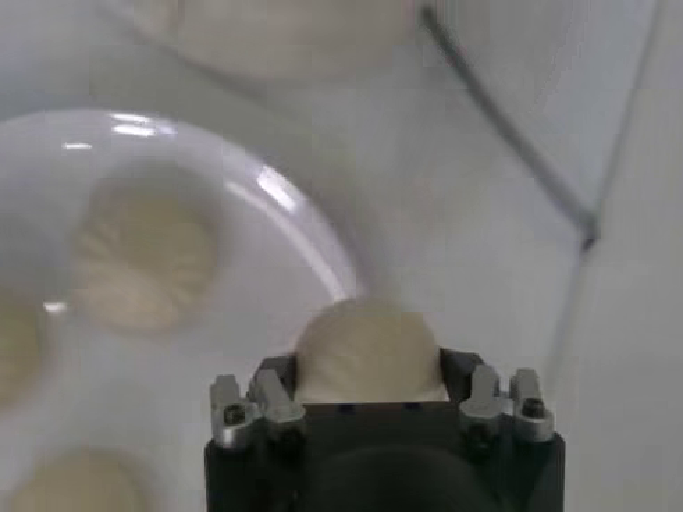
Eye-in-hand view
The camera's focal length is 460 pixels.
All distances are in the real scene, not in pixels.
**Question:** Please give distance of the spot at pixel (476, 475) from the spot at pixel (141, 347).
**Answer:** 240mm

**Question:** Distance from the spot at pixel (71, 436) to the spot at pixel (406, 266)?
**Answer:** 248mm

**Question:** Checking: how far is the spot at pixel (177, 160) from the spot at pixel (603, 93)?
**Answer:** 367mm

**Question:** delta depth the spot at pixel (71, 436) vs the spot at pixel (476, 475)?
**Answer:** 161mm

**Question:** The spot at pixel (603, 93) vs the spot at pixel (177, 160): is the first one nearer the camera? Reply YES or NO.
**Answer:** NO

